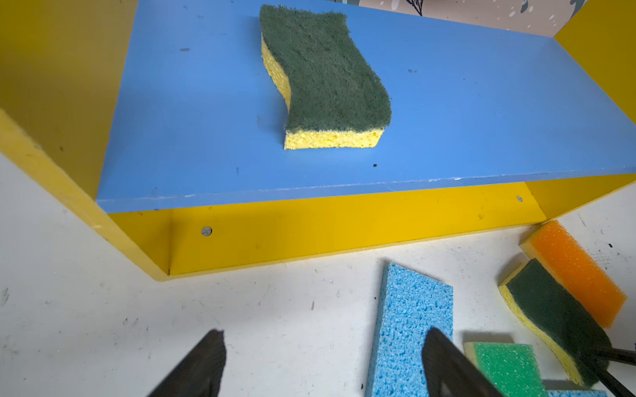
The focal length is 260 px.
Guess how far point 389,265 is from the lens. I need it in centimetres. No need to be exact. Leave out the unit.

28

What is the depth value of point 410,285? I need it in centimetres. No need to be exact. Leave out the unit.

28

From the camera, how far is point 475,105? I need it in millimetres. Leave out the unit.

228

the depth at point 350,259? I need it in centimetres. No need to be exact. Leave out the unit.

29

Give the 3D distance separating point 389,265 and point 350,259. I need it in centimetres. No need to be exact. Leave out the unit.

4

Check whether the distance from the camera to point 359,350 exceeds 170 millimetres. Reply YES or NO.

YES

